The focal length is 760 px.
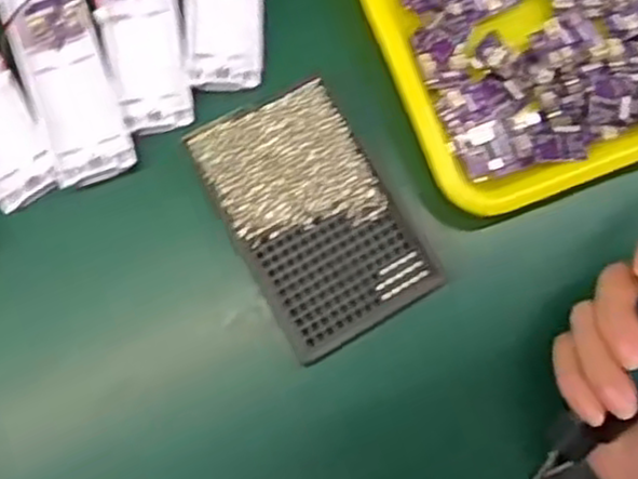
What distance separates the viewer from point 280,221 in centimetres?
41.7

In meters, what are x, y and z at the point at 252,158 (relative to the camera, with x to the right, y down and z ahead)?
(-0.037, -0.044, 0.412)

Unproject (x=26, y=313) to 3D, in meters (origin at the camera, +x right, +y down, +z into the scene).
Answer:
(-0.186, 0.046, 0.485)

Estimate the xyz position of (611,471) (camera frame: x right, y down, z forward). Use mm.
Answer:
(143, 112, 396)

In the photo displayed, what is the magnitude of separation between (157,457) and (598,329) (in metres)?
0.30

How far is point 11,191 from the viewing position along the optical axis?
0.41m

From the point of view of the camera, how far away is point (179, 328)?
0.53m

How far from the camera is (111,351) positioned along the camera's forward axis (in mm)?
513

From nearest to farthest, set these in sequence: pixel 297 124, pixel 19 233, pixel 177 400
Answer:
pixel 297 124 → pixel 19 233 → pixel 177 400

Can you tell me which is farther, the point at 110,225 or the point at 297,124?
the point at 110,225

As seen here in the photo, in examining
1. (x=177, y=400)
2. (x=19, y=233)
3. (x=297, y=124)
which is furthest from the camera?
(x=177, y=400)

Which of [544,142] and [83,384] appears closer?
[544,142]

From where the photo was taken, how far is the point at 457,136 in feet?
1.43

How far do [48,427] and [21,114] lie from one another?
0.20m

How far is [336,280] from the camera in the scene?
418 millimetres

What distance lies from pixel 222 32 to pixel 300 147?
84 mm

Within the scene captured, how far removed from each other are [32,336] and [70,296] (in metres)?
0.03

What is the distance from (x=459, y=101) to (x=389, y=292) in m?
0.12

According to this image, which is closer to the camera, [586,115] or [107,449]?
[586,115]

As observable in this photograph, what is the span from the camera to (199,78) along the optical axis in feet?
1.40

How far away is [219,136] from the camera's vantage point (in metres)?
0.41

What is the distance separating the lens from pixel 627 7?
1.456 feet

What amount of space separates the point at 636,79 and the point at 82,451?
0.41m
